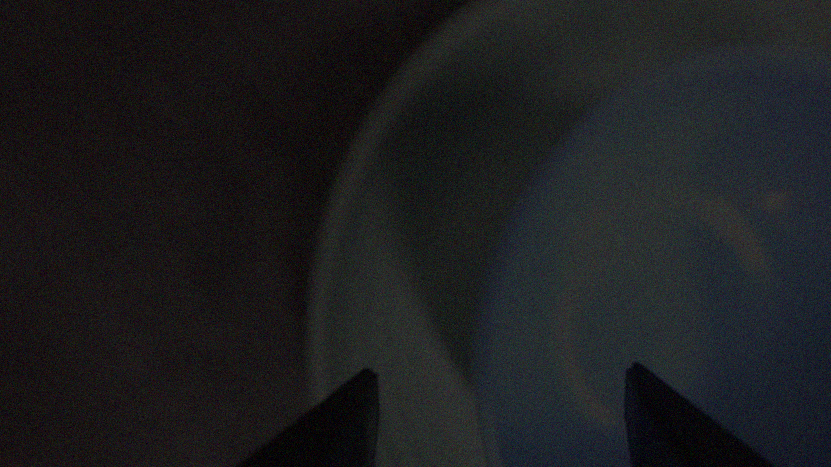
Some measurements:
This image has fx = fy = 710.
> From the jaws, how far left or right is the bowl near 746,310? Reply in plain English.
0.076 metres to the right.
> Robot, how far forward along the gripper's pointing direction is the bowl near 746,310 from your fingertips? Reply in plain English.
0.098 metres ahead.
